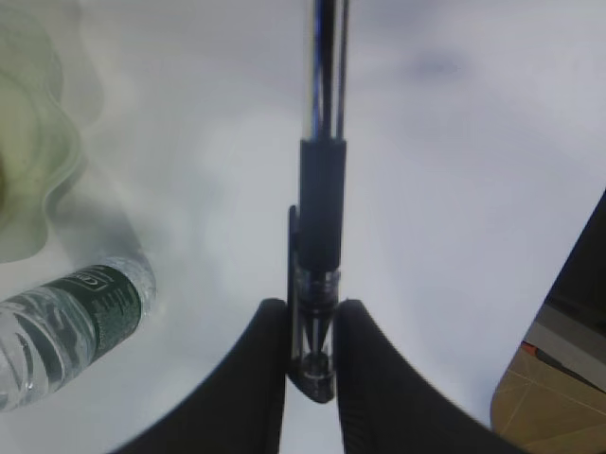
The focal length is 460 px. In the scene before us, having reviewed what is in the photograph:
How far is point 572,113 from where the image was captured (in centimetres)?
29.8

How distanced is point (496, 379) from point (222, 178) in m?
0.244

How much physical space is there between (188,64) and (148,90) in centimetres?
3.6

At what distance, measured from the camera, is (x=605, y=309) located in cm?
64.1

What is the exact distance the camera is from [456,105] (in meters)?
0.308

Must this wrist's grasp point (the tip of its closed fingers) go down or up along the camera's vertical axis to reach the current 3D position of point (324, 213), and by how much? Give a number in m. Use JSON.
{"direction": "up", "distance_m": 0.031}

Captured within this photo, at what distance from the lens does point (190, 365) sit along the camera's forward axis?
36.9cm

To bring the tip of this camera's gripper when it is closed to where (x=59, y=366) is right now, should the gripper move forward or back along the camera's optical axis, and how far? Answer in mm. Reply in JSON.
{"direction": "forward", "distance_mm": 138}

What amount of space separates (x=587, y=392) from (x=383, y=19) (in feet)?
3.375

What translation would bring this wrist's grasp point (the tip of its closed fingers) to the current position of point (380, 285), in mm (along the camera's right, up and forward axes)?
(53, -21, 214)

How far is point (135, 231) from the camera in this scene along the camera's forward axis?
1.177 ft

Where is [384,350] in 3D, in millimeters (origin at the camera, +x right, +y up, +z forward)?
(16, -27, 91)

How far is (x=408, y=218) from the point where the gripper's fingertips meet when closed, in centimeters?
21.7

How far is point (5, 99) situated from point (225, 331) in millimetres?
243

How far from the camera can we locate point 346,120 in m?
0.320

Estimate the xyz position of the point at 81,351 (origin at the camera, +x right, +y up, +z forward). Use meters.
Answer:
(-0.130, -0.082, 0.276)

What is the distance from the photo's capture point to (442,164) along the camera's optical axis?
1.033ft

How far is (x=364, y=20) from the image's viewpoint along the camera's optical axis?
30.8 centimetres

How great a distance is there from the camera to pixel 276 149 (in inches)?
13.04

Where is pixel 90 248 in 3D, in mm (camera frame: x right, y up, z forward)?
(-166, -29, 367)

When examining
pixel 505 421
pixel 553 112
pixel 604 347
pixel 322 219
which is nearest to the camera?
pixel 322 219

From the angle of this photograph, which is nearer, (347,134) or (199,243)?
(347,134)

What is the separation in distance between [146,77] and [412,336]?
0.268m

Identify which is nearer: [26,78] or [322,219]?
[322,219]

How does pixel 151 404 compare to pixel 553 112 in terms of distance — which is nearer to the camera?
pixel 553 112

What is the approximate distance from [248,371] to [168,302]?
0.298 metres

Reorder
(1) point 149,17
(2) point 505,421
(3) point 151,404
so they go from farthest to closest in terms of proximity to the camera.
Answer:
1. (2) point 505,421
2. (3) point 151,404
3. (1) point 149,17
